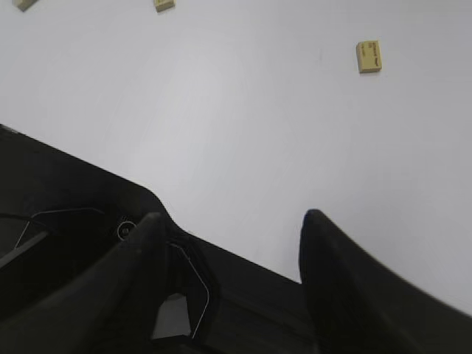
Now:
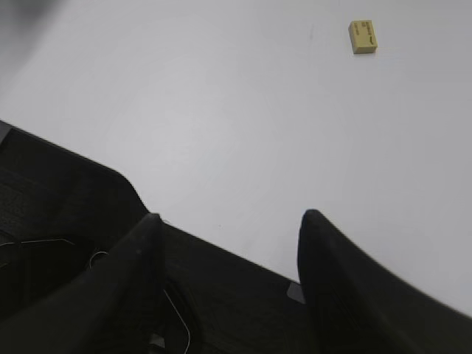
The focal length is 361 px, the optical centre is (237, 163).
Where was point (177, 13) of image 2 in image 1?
[195, 36]
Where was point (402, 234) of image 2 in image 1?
[394, 243]
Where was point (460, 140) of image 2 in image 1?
[453, 157]
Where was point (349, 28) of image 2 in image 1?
[357, 48]
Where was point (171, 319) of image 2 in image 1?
[193, 279]
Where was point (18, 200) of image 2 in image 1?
[48, 172]
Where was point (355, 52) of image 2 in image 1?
[360, 72]
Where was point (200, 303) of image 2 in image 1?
[219, 263]
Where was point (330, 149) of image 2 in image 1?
[334, 167]
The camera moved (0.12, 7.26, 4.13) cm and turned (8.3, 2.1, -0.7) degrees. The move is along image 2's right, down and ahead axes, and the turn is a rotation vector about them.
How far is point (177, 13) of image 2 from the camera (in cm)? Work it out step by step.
Match in image 1: (195, 36)
Lens distortion: small
Corrected for the turn = (195, 36) rotated by (-8.3, -2.1, 0.7) degrees = (185, 91)
Parallax in y = 91 - 13 = 78 px
Pixels from centre = 91 - 163 = -72 px
Depth = (focal length · move down - pixels from centre · move ahead) / parallax = (361 · 7.26 - (-72) · 4.13) / 78 = (2620.86 - (-297.36)) / 78 = 2918.22 / 78 = 37.4 cm
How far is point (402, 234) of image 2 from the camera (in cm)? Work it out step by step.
Match in image 1: (394, 243)
Lens distortion: small
Corrected for the turn = (394, 243) rotated by (-8.3, -2.1, 0.7) degrees = (384, 300)
Parallax in y = 300 - 234 = 66 px
Pixels from centre = 300 - 163 = 137 px
Depth = (focal length · move down - pixels from centre · move ahead) / parallax = (361 · 7.26 - 137 · 4.13) / 66 = (2620.86 - 565.81) / 66 = 2055.05 / 66 = 31.1 cm
